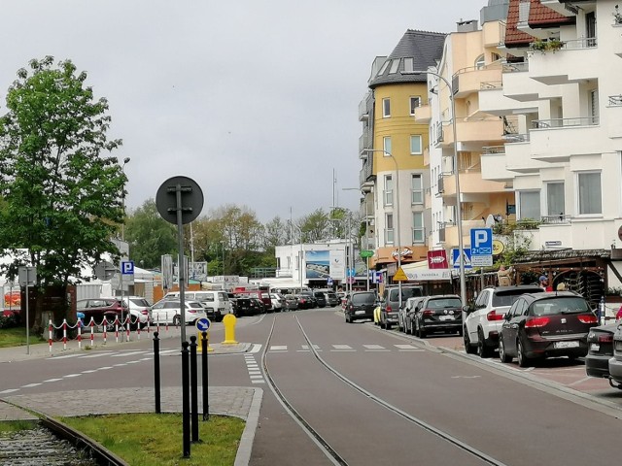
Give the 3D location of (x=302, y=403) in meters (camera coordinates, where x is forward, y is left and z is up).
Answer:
(19.17, 0.13, -2.65)

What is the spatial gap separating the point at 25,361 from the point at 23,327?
14932 millimetres

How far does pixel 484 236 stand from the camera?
36875 millimetres

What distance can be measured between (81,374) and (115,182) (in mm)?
21526

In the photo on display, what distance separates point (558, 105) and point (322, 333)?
14.3 metres

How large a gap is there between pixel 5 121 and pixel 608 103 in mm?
23485

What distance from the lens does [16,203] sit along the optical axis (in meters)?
48.4

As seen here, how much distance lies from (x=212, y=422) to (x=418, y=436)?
2.96m

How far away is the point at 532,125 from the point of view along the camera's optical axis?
53188 mm

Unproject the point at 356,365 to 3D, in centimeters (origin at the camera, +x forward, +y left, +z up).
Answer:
(2966, -108, -318)

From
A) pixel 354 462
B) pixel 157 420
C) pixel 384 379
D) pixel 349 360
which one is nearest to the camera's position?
pixel 354 462

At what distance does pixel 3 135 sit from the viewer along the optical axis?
49312 mm

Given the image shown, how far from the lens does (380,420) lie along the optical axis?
16.2 metres

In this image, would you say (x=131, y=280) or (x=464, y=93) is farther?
(x=464, y=93)

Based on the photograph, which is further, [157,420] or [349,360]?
[349,360]

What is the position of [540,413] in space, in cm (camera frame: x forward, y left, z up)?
(1683, -313, -245)

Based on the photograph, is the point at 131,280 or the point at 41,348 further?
the point at 131,280

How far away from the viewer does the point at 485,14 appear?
70.3m

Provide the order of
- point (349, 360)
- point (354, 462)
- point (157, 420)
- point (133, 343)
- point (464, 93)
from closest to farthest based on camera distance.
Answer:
point (354, 462) < point (157, 420) < point (349, 360) < point (133, 343) < point (464, 93)

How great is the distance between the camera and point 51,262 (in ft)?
162

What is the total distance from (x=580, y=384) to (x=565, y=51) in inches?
900

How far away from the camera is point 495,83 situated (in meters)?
62.9

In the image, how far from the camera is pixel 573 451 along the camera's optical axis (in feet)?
41.2
